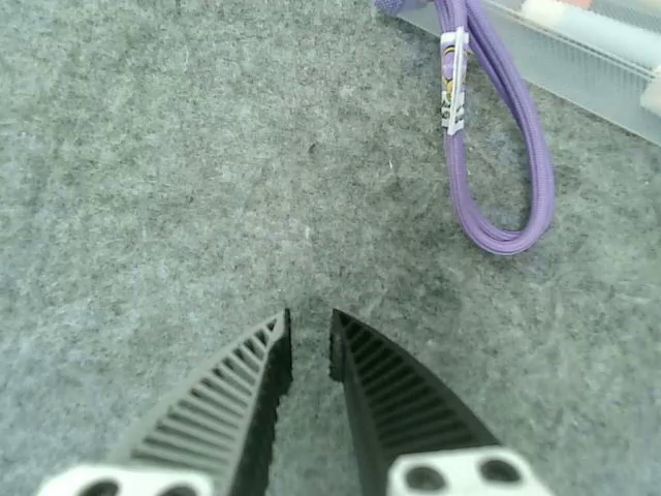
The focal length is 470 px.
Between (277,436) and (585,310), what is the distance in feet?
0.384

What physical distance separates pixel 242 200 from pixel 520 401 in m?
0.116

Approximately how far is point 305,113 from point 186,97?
0.141 ft

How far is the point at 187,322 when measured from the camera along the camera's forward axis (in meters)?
0.148

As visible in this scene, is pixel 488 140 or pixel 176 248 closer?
pixel 176 248

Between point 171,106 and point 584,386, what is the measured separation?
0.572 feet

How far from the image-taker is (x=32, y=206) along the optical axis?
15.0cm

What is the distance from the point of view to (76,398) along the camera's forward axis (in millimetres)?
138

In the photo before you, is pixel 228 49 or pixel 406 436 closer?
pixel 406 436

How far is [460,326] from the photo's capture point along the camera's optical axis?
6.34 inches

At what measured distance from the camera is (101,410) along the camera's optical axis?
0.138 meters

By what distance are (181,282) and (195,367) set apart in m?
0.027

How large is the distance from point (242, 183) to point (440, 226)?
0.073 metres

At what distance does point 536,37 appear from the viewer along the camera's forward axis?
0.656ft

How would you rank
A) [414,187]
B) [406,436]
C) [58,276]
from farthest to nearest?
[414,187], [58,276], [406,436]

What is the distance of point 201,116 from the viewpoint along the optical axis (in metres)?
0.167

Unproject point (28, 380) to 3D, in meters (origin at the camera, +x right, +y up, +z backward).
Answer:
(-0.088, -0.039, -0.137)

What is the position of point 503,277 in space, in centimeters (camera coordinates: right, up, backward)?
(6.3, -1.0, -16.8)

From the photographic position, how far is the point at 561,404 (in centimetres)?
15.9

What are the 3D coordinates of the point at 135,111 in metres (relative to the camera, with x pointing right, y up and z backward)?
(-0.067, 0.048, -0.164)

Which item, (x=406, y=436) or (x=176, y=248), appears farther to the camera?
(x=176, y=248)

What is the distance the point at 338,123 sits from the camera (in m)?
0.175

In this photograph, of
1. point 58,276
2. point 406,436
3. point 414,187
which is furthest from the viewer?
point 414,187
